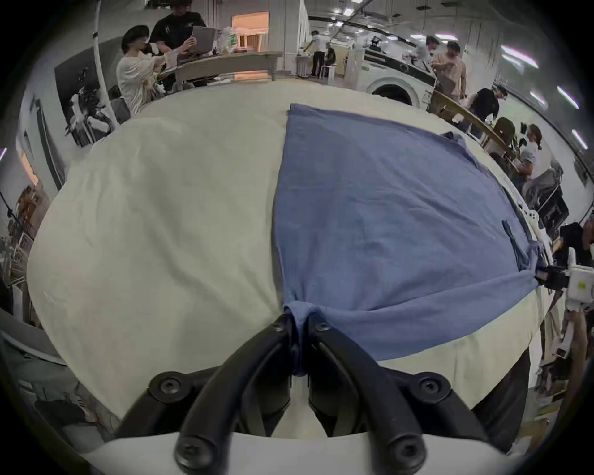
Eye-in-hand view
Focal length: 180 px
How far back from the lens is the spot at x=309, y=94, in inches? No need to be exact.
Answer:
18 inches.
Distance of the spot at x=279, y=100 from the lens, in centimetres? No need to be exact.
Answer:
38 centimetres.
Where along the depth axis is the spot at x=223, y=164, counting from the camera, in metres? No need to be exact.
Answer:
0.21 metres.
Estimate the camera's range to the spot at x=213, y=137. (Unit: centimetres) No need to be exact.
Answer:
24 centimetres.
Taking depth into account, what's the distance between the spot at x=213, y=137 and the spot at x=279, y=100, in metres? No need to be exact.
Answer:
0.26 metres.
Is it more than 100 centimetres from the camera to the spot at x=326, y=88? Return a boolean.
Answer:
False
